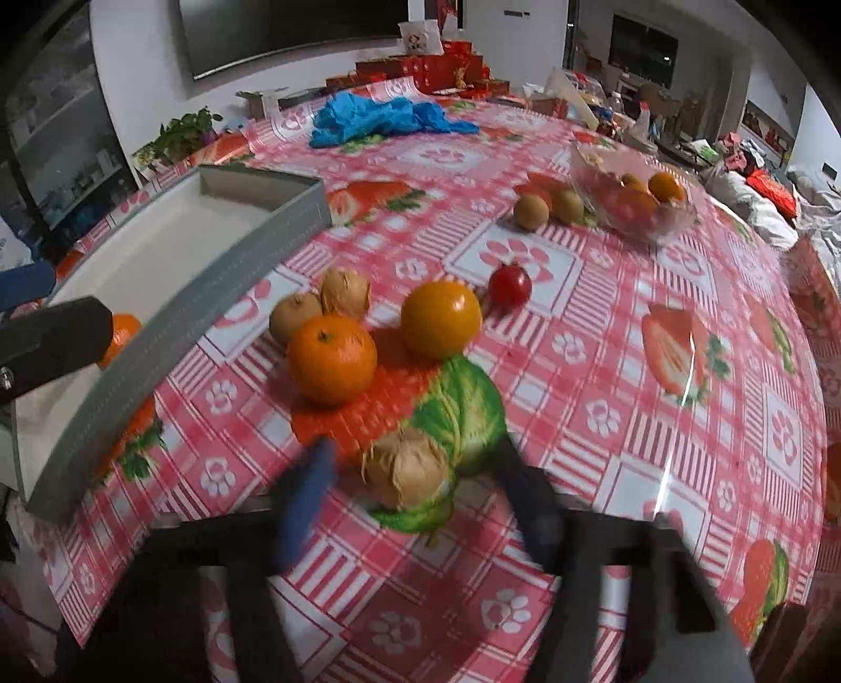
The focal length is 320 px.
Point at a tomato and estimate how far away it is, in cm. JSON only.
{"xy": [509, 284], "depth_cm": 15.3}
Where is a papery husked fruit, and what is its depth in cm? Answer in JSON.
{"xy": [408, 468], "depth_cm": 9.7}
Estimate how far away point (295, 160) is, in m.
0.30
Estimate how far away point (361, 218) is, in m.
0.22
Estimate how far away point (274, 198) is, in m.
0.22
